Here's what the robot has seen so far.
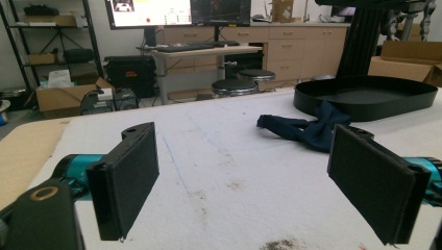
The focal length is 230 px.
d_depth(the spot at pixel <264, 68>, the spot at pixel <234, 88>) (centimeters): 141
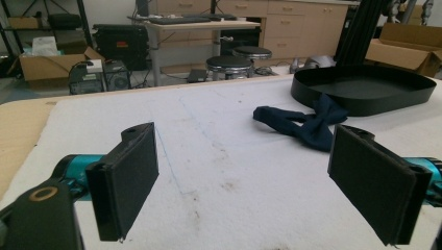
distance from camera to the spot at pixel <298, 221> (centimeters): 18
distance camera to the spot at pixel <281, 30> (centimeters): 283
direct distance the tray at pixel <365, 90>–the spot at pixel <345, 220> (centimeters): 37
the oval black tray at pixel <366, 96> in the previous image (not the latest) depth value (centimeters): 48
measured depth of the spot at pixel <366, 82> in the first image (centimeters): 53
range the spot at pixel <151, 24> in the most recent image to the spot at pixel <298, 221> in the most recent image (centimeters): 144
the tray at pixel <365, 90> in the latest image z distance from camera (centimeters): 45
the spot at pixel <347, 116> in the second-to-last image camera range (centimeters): 33
